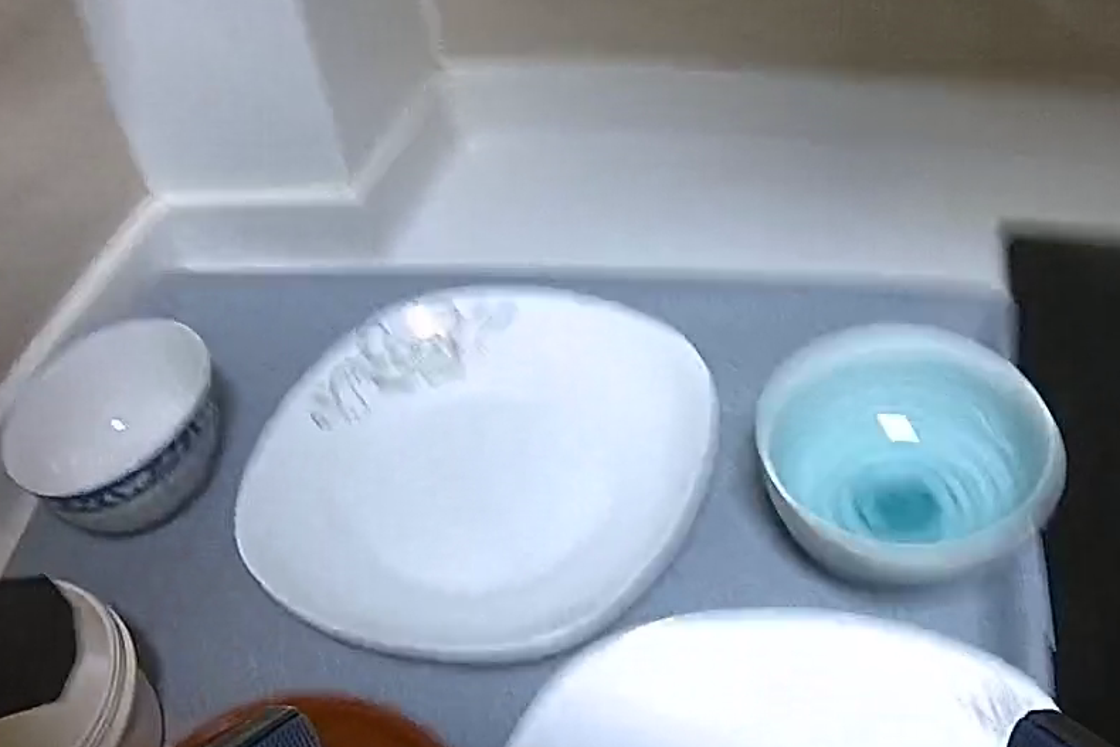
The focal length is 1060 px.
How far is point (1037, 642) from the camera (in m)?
0.394
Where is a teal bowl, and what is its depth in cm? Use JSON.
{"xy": [912, 455], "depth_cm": 45.6}
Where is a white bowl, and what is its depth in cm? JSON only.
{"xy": [116, 430], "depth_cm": 44.7}
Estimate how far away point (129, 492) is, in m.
0.438
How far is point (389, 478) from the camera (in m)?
0.475
